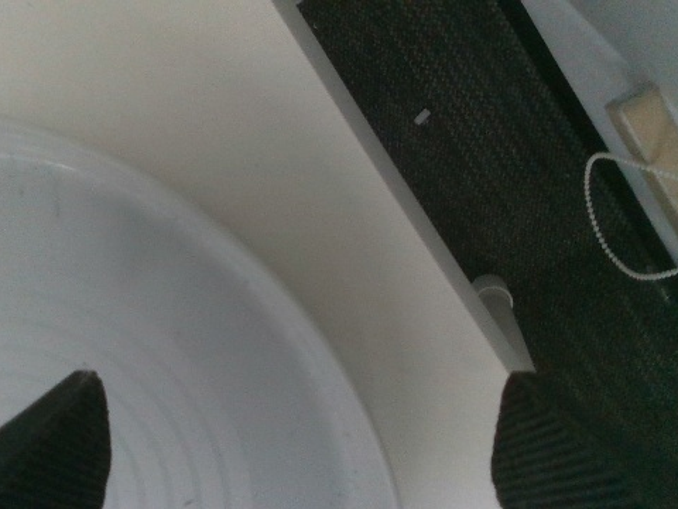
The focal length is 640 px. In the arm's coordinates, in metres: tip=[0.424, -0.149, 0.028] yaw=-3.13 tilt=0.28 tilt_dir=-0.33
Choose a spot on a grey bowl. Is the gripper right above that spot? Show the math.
Grey bowl: at (26, 325)
Spot straight below the gripper: (328, 360)
Offset right in the image: about -0.074 m
Offset up in the image: about 0.002 m
Image right, in the arm's axes = (cos(yaw), sin(yaw)) = (cos(-3.13), sin(-3.13)) = (-1.000, -0.012)
Image up, in the arm's axes = (-sin(yaw), cos(yaw)) = (0.012, -1.000)
Move = offset right * image right + offset up * image up = -0.074 * (-1.000, -0.012) + 0.002 * (0.012, -1.000) = (0.074, -0.001) m
Target = tip + move = (0.424, -0.149) + (0.074, -0.001) = (0.498, -0.150) m
Length of the move = sqrt(0.074^2 + (-0.001)^2) = 0.074 m
Lined up (within 0.02 m)? 0.074 >= 0.02, so no
